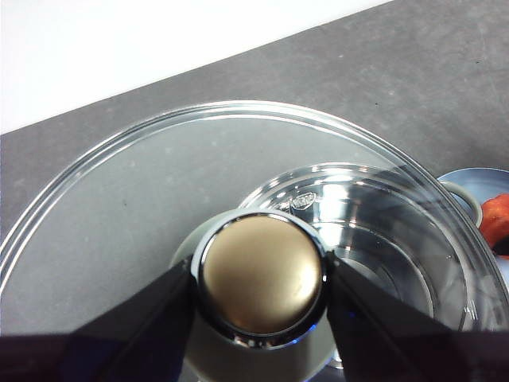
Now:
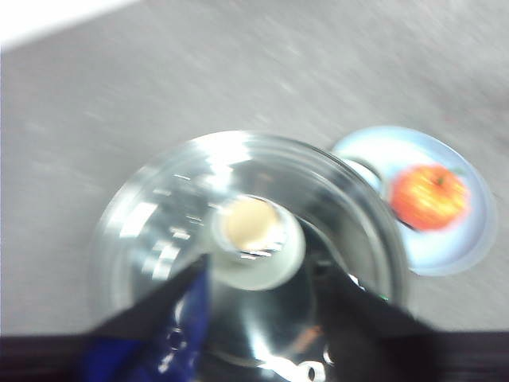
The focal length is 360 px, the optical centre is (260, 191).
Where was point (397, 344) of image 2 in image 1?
on the gripper
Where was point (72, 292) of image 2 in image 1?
hidden
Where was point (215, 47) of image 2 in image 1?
[321, 91]
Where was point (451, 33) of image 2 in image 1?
out of view
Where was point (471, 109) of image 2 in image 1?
out of view
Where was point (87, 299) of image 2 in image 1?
hidden
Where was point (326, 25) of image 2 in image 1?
[427, 74]
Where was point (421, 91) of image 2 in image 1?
out of view
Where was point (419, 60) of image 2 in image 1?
out of view
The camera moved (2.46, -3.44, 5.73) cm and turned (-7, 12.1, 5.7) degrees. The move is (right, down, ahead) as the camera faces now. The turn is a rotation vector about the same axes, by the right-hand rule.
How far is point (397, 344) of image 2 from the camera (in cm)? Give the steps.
Same point in image 1: it moves with the camera, so can't triangulate
Depth by eye ≈ 6.8 cm
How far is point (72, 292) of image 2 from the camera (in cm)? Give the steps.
Same point in image 1: hidden, so can't triangulate
Depth by eye ≈ 39.8 cm
